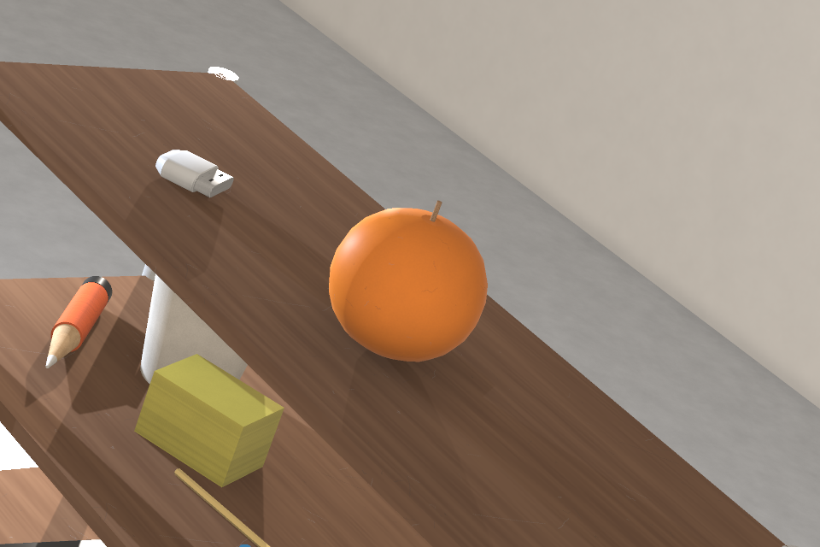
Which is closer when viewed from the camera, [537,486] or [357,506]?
[537,486]

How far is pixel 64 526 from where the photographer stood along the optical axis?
1332 mm

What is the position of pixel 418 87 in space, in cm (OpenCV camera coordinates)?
(2.1, -43.0, 498.8)

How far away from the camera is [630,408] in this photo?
12.791ft

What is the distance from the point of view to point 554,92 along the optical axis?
467.9 centimetres

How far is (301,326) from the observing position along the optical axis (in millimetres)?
1029

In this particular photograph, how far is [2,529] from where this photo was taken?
1306 millimetres

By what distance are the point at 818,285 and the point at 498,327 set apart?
3.172 metres

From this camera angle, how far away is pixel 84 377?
1.210m

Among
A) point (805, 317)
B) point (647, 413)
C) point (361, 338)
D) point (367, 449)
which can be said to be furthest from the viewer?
point (805, 317)

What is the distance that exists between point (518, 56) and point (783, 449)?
1211 millimetres

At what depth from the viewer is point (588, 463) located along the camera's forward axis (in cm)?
100.2

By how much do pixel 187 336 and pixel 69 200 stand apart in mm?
2722

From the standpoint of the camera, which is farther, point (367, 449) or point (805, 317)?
point (805, 317)

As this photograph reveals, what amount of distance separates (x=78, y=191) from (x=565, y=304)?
124.70 inches

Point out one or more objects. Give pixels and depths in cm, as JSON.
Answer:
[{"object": "block", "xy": [208, 420], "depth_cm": 114.9}]

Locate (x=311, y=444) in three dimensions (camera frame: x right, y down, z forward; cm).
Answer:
(-5.6, 9.7, 123.1)

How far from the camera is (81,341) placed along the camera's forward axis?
48.23 inches
